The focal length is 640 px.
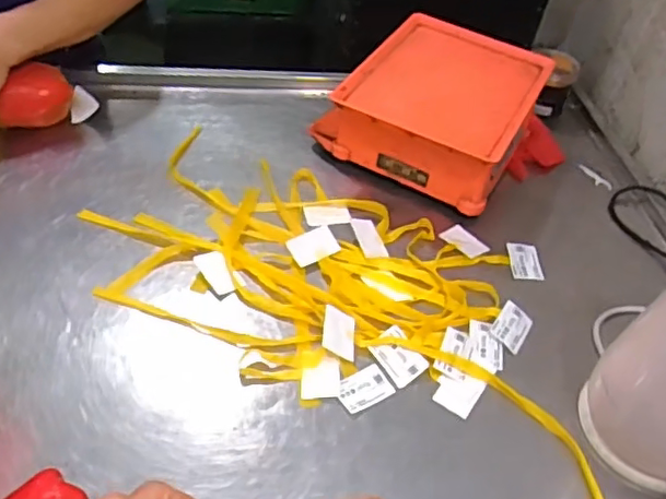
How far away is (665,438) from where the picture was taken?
22.42 inches

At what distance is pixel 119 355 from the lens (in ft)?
2.236

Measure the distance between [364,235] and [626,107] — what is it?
56.0 centimetres

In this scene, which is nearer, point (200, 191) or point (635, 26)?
point (200, 191)

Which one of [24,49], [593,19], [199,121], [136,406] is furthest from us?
[593,19]

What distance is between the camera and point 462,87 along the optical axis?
2.944ft

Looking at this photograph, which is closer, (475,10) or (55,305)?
(55,305)

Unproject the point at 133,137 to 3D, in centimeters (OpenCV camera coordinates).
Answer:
(-30.0, -17.0, 96.6)

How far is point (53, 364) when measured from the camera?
66.7 centimetres

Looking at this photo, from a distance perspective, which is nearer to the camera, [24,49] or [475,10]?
[24,49]

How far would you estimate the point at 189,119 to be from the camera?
1006mm

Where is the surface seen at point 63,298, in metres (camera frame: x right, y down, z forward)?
(-0.306, 0.056, 0.728)

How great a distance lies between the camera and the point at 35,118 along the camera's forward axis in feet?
3.041

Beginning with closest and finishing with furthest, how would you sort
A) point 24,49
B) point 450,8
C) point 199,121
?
point 24,49, point 199,121, point 450,8

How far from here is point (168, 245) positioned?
31.50 inches

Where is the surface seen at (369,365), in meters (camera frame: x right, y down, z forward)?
(0.039, 0.126, 0.689)

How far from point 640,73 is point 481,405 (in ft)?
2.235

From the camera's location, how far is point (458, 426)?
64.6 cm

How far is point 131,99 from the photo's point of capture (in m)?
1.026

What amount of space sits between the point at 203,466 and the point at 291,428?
0.091 metres

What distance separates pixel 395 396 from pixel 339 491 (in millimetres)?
119

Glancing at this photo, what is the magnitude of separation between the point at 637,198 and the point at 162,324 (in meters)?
0.704

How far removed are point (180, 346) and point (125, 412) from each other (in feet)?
0.305
